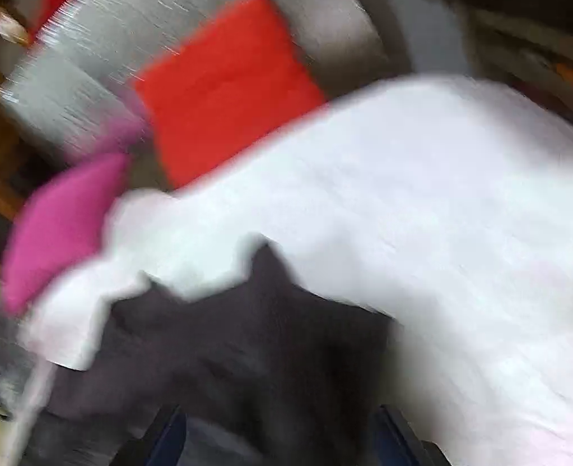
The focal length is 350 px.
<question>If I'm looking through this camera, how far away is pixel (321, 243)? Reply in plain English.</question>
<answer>Its depth is about 0.33 m.</answer>
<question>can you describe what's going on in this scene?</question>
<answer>a dark, crumpled piece of fabric lies on a white surface that looks like bedding, with the tips of what seems to be a gripper at the bottom edge. some brightly colored cushion-like things and a shiny grayish area are behind it. the whole picture is pretty blurry.</answer>
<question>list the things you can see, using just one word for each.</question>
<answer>fabric, cushions, bedding, gripper</answer>
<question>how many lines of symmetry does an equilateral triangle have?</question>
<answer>an equilateral triangle has three lines of symmetry.</answer>
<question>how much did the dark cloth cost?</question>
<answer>can't tell from the photo</answer>
